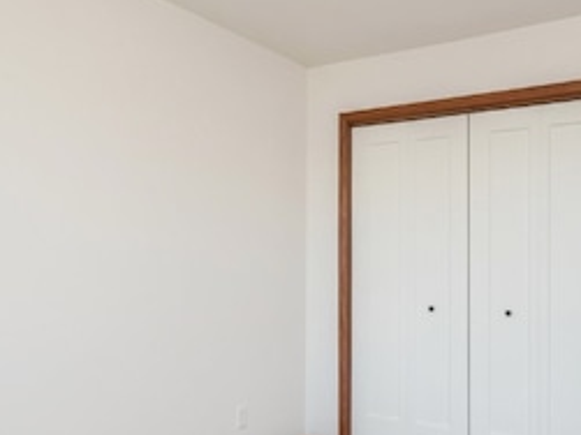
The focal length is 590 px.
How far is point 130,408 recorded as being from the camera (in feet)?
8.76

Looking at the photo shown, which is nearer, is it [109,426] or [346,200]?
[109,426]

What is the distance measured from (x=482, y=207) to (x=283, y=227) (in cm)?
120

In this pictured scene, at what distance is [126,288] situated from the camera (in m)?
2.70

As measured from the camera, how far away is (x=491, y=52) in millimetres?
3134

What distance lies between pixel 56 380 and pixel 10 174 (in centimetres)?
81

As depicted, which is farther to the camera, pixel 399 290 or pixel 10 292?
pixel 399 290

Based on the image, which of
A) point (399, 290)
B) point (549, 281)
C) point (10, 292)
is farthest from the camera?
point (399, 290)

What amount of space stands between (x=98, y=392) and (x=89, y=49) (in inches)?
56.5

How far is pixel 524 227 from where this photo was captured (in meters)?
2.98

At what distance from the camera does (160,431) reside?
9.16 ft

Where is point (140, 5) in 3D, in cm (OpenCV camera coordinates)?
(-65, -94, 284)

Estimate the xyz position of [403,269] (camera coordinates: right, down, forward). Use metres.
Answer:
(0.69, 0.32, 3.41)

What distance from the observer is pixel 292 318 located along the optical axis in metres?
3.66

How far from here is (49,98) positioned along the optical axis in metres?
2.48

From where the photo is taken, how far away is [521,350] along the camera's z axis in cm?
296

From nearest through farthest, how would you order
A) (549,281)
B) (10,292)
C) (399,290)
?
(10,292) < (549,281) < (399,290)

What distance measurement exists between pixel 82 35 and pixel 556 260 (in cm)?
242

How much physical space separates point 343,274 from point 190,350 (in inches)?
42.3

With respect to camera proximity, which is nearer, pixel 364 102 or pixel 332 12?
pixel 332 12

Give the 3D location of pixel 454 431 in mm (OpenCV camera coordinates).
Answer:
(945, 1220, 3146)

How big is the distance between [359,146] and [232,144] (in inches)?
32.2

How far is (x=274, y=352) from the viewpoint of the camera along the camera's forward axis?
3490 millimetres
